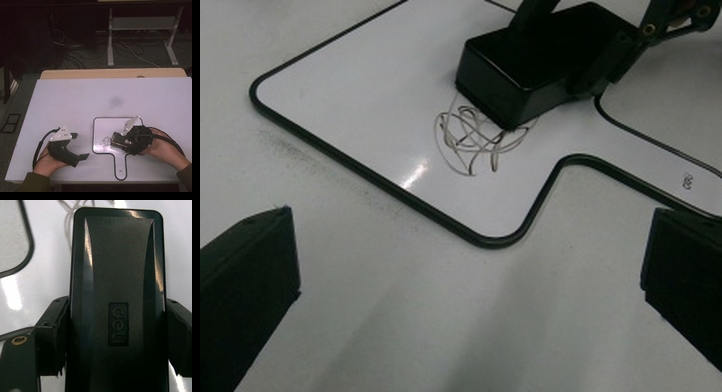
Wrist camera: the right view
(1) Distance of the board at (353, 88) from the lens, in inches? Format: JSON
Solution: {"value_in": 7.6}
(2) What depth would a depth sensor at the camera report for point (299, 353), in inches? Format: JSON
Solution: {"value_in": 4.5}
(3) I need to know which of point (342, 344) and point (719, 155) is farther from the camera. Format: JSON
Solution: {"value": "point (719, 155)"}
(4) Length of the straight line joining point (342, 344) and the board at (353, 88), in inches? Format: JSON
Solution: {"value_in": 5.3}
